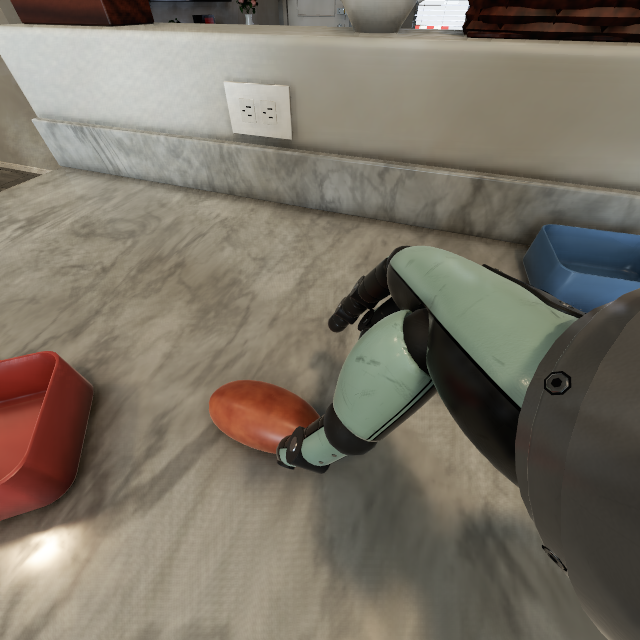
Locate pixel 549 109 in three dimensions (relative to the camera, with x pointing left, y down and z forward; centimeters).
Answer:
(-30.2, -27.7, 38.2)

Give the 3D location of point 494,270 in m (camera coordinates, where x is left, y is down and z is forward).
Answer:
(-0.055, -0.016, 0.092)

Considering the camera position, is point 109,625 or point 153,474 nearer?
point 109,625

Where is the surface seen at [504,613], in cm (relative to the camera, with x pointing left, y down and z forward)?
(-12.5, 19.8, 19.6)

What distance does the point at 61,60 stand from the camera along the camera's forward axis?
0.552 m

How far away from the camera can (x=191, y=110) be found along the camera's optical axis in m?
0.538

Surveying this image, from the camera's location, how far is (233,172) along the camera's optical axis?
0.576 m

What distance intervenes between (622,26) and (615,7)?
0.024 metres

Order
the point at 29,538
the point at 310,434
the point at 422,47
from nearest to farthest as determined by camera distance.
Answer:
the point at 310,434 → the point at 29,538 → the point at 422,47

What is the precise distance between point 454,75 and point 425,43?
0.055 metres

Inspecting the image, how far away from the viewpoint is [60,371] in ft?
0.851

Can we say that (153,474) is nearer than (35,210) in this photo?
Yes

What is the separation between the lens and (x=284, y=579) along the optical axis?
20.7 cm

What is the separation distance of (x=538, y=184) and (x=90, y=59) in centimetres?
80.1

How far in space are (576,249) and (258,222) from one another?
0.519 meters

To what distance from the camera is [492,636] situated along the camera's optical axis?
0.620 feet

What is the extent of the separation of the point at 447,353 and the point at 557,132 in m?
0.510

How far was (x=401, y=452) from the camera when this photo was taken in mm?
266

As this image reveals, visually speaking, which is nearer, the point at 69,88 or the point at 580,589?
the point at 580,589

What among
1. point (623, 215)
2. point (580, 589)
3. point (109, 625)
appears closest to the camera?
point (580, 589)

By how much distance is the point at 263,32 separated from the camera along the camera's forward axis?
44.9 centimetres

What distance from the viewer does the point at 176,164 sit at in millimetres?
606

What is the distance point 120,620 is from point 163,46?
723mm
